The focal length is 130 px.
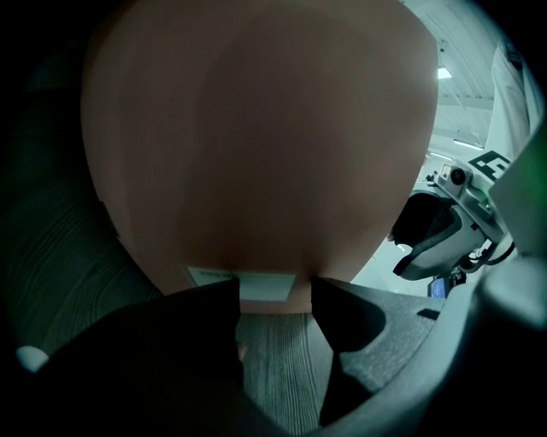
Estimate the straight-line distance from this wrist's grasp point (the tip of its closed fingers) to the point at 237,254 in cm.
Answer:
5.1

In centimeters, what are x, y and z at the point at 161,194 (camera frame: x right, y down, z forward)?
(-6.2, -1.3, 5.7)

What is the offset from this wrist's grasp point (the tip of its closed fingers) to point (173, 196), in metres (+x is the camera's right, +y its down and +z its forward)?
(-0.062, -0.065, -0.052)

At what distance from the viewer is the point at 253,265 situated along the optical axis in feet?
0.30

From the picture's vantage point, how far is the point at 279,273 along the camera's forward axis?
100 millimetres

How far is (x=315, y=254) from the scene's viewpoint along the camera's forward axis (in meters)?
0.09

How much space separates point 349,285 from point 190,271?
0.421 feet

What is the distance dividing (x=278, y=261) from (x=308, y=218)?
4.1cm

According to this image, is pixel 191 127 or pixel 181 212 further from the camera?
pixel 181 212

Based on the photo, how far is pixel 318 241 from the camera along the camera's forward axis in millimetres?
80

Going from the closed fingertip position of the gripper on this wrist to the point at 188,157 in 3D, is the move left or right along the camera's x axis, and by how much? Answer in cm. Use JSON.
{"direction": "left", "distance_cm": 4.6}

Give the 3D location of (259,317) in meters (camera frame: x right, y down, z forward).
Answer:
(-0.024, 0.148, 0.163)

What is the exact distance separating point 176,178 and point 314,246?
8.9 cm

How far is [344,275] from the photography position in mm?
113

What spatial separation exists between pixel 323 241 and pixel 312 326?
169 mm

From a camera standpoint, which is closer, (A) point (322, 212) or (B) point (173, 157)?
(B) point (173, 157)

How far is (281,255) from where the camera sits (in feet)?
0.28

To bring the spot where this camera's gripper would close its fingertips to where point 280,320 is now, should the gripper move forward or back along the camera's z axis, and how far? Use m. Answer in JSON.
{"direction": "forward", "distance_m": 0.052}

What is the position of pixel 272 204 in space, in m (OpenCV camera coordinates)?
(-0.002, -0.007, 0.063)

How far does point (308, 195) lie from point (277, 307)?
0.514 ft

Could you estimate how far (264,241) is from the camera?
78 mm

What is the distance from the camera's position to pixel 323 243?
82 mm

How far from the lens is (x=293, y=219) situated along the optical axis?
0.07m

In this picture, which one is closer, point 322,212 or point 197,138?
point 197,138

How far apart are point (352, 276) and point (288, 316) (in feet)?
0.38
